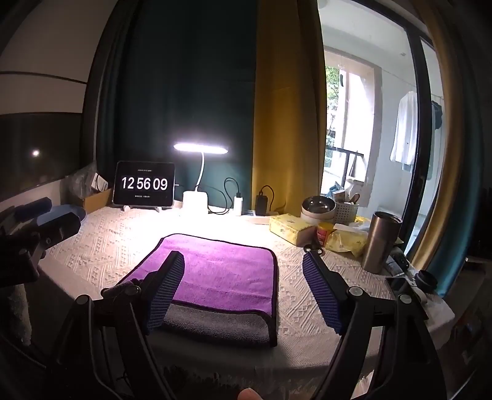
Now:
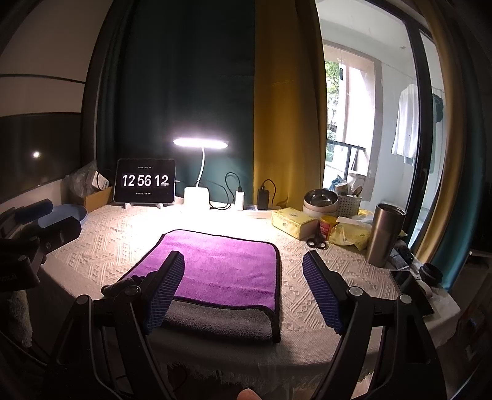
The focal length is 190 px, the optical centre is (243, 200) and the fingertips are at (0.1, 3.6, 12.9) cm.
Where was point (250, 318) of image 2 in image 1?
[248, 323]
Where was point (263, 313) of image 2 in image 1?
[261, 318]
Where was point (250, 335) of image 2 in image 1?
[248, 339]
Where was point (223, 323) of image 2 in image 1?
[221, 327]
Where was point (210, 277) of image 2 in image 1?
[208, 281]
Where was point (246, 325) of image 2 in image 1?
[243, 329]
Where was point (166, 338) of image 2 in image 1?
[165, 341]
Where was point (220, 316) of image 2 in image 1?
[218, 320]
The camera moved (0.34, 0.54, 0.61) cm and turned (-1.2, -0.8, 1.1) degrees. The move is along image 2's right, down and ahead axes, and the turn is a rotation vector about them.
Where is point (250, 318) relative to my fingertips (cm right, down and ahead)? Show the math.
Match in image 1: (248, 323)
Lens distortion: too large to triangulate
Depth by eye ~ 24.9 cm
Right of the camera ~ 1.1 cm
Down from the camera ~ 18.1 cm
From the fingertips = (right, down, depth) - fingertips = (1.1, 18.1, 24.9) - (0.1, 3.6, 12.9) = (1.0, 14.5, 12.0) cm
Would the fingertips close on that exact spot? no
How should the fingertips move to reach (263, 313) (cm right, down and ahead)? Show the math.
Match in image 1: (261, 318)
Lens distortion: too large to triangulate
Depth by eye ~ 25.3 cm
Right of the camera ~ 3.1 cm
Down from the camera ~ 17.4 cm
From the fingertips = (right, down, depth) - fingertips = (3.1, 17.4, 25.3) - (0.1, 3.6, 12.9) = (3.0, 13.8, 12.4) cm
Would the fingertips close on that exact spot? no
